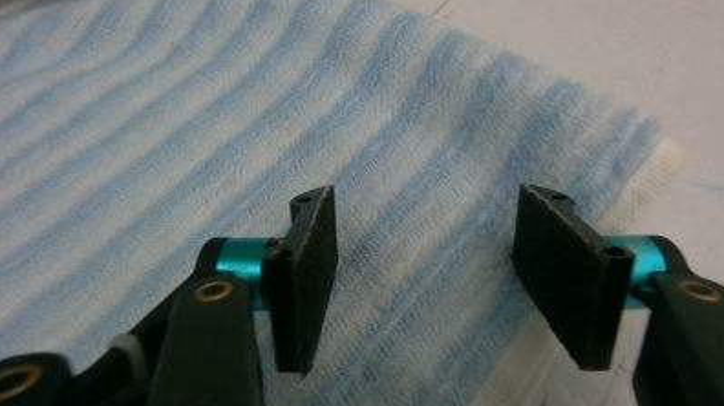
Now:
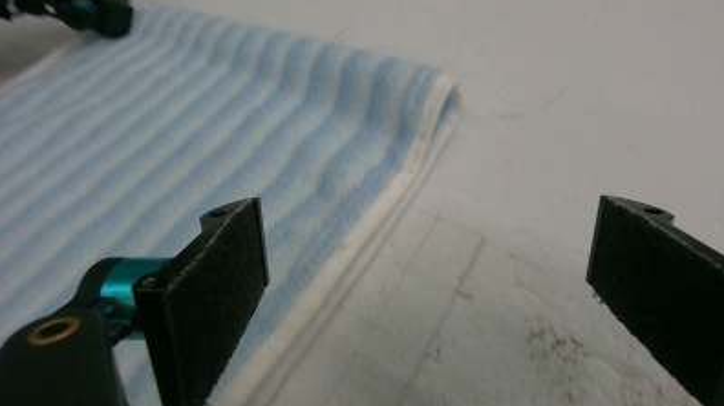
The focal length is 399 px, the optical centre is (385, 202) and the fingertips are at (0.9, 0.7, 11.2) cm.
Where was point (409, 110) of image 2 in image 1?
[596, 183]
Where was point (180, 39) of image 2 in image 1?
out of view
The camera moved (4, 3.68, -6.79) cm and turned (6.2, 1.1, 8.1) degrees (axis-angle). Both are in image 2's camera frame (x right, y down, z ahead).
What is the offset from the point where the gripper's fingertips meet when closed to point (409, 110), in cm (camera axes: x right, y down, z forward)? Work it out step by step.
Match in image 1: (596, 183)
Lens distortion: small
With the camera's turn undone = (596, 183) rotated by (-6.2, -1.1, -8.1) degrees = (584, 197)
Parallax in x = 584 − 409 = 175 px
Pixels from centre = 584 − 385 = 199 px
Depth = (focal length × move right − pixels from centre × move ahead) ÷ parallax = (399 × 4 − 199 × (-6.79)) ÷ 175 = (1596 − (-1351.21)) ÷ 175 = 2947.21 ÷ 175 = 16.8 cm
Right of the camera = (x − centre x) × depth ÷ focal length = (409 − 385) × 16.8 ÷ 399 = 1.0 cm
Down from the camera = (y − centre y) × depth ÷ focal length = (110 − 202) × 16.8 ÷ 399 = -3.9 cm
Offset = (right, down, depth) − fingertips = (1.0, -3.9, 16.8) − (0.9, 0.7, 11.2) = (0.1, -4.6, 5.6) cm
Is that point where the fingertips would close? no
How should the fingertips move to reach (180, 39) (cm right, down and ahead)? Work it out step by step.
Match in image 1: out of view, so can't triangulate
Estimated depth ≈ 24.6 cm
Right of the camera ≈ -12.8 cm
Down from the camera ≈ -10.2 cm
Offset = (right, down, depth) − fingertips = (-12.8, -10.2, 24.6) − (0.9, 0.7, 11.2) = (-13.7, -10.9, 13.4) cm
Is that point where the fingertips would close? no
